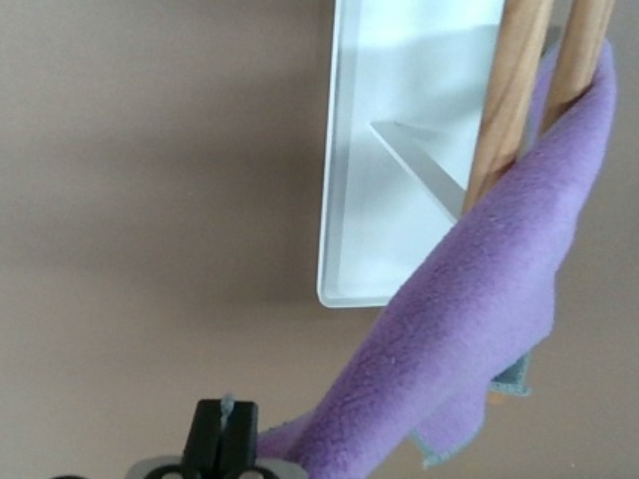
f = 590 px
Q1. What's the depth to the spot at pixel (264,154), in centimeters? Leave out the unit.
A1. 34.0

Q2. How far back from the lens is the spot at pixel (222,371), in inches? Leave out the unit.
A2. 16.1

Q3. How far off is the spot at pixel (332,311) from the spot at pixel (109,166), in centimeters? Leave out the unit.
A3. 17.4

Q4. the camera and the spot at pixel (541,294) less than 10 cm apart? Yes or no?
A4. no

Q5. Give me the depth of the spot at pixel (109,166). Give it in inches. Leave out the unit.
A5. 12.9

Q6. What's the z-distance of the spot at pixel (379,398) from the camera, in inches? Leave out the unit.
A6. 6.2

